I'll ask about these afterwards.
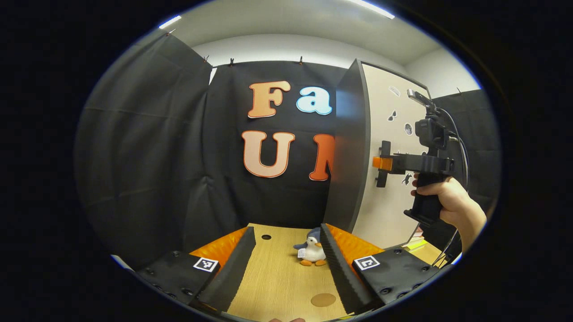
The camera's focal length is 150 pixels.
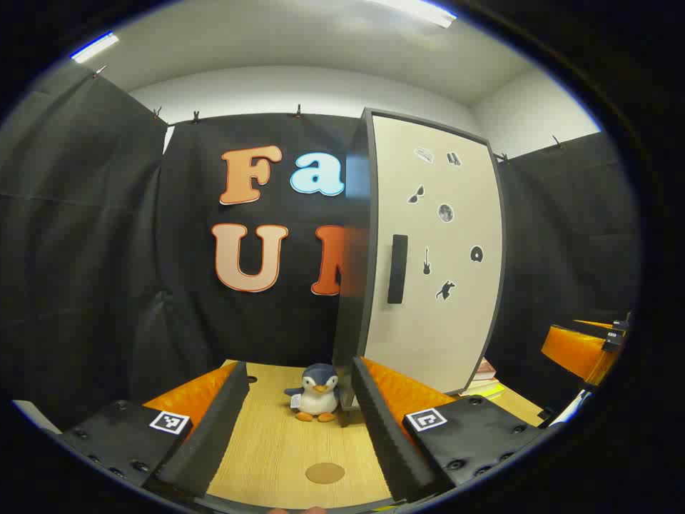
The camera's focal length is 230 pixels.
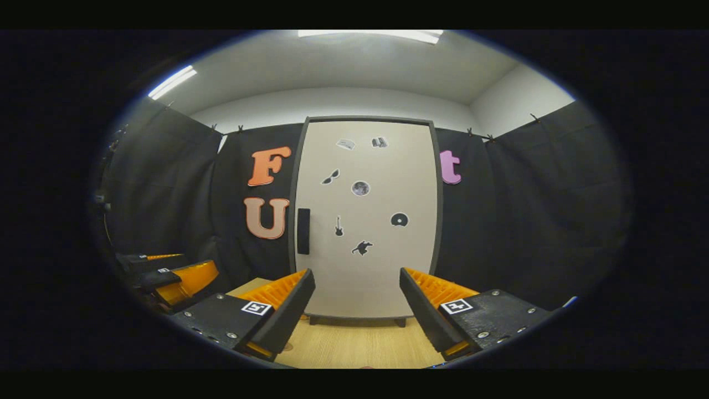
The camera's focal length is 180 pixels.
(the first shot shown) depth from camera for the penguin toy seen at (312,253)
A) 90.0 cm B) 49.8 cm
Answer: B
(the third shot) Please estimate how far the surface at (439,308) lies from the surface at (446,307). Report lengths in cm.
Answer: 0.6 cm.
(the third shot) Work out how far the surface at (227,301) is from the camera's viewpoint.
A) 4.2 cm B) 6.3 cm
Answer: B
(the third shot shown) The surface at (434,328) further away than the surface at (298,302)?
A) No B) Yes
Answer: A
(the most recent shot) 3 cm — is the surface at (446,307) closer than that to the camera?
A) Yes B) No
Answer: B
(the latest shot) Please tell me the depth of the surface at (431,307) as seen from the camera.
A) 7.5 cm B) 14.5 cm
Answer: A
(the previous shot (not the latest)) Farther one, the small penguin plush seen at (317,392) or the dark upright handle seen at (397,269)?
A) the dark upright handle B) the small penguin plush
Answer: B
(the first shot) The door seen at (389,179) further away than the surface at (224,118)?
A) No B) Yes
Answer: A
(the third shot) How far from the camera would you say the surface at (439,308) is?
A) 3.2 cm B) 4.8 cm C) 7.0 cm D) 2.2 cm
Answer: C
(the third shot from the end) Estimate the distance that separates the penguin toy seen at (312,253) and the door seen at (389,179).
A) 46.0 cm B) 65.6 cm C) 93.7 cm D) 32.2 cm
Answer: A
